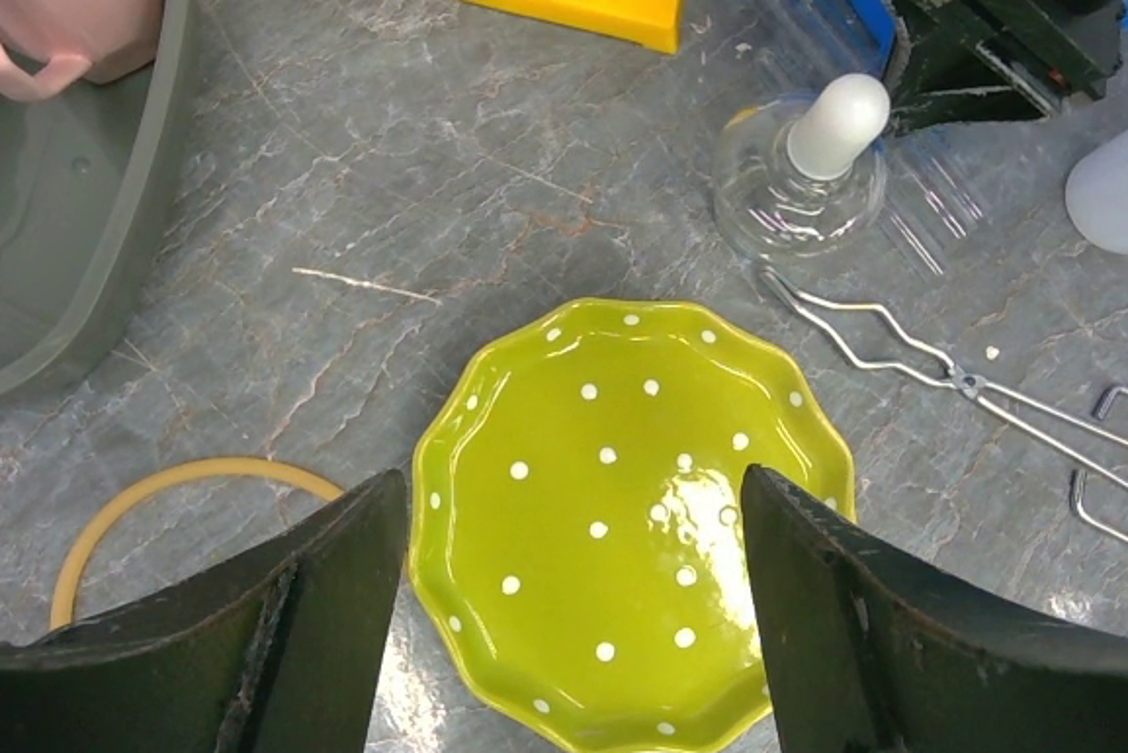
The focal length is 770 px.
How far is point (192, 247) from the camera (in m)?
0.35
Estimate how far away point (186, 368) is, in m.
0.34
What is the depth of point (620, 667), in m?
0.33
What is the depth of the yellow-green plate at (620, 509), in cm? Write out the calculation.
True size ~ 19.1 cm
Edge pixels: (514, 720), (732, 325)
Size in the image = sqrt((732 - 514)**2 + (720 - 325)**2) = 451 px
Depth = focal length * true size / size in the image = 770 * 19.1 / 451 = 32.6 cm
